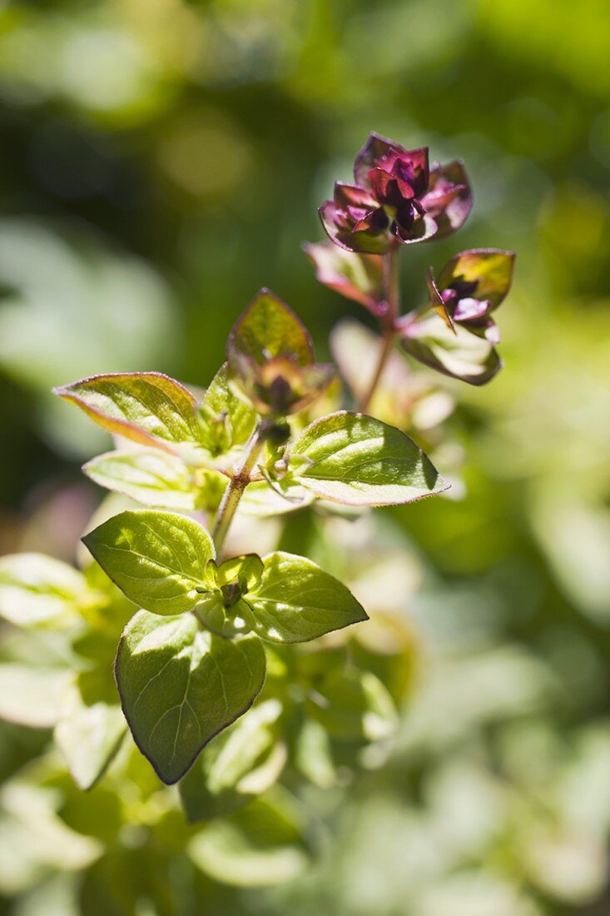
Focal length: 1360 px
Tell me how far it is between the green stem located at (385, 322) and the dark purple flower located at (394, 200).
0.022 m
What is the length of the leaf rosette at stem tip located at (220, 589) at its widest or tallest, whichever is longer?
0.030 m
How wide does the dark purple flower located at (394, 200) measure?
0.016 m
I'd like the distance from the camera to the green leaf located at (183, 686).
0.138 m
